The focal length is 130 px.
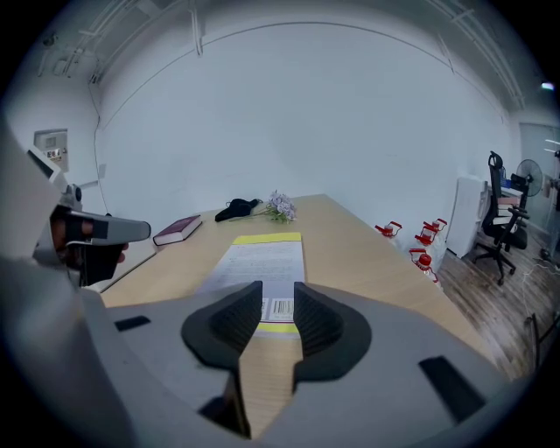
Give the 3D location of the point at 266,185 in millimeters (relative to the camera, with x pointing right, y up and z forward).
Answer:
(-93, 228, 854)

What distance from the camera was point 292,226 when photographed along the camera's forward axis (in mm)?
452

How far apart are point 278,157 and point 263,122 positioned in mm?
243

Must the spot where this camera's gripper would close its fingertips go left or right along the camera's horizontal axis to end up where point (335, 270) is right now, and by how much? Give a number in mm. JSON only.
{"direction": "right", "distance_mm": 112}

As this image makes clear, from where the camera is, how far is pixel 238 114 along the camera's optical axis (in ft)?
2.272

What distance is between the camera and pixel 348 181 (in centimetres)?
80.6

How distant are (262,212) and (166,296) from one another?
1.674 feet

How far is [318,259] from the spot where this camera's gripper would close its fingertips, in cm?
19.2

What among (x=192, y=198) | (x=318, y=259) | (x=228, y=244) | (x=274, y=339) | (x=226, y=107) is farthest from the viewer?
(x=192, y=198)

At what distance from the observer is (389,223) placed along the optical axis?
31.50 inches

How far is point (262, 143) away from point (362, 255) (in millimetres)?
806

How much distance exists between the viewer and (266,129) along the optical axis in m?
0.726

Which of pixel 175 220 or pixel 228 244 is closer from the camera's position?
pixel 228 244

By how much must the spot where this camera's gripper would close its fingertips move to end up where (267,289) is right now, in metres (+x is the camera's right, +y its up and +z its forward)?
(-0.015, -0.061, 0.095)

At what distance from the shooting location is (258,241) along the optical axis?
0.349 m

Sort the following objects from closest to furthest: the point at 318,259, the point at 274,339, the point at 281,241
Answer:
the point at 274,339 < the point at 318,259 < the point at 281,241

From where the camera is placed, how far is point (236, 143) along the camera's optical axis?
76.3cm

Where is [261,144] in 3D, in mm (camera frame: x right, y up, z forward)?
(-122, 470, 763)

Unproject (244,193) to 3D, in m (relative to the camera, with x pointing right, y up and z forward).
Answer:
(-0.246, 0.177, 0.881)

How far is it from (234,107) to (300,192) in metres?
0.720

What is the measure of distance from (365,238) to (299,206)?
0.375m

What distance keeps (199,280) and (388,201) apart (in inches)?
46.26

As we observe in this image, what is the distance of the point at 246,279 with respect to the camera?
22.9 centimetres

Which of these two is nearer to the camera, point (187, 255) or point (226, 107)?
point (187, 255)

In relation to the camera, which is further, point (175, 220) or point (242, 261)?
point (175, 220)

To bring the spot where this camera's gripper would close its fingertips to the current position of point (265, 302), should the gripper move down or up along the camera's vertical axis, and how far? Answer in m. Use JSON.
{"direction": "down", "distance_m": 0.070}

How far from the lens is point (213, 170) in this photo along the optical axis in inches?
32.64
